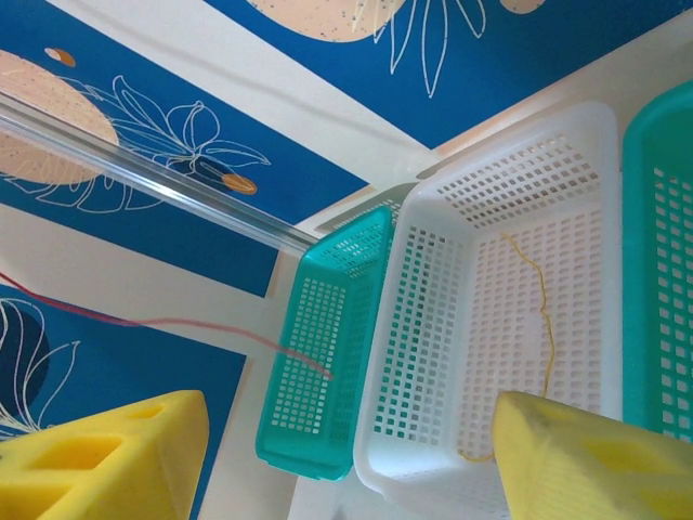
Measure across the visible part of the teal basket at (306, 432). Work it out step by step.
Real span: about 35.1 cm
Opposite edges: (300, 473), (343, 227)
Apparent span = sqrt((343 - 300)^2 + (473 - 227)^2) = 250 px
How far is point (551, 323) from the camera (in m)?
0.418
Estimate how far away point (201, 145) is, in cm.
60.9
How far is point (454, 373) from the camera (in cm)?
49.5
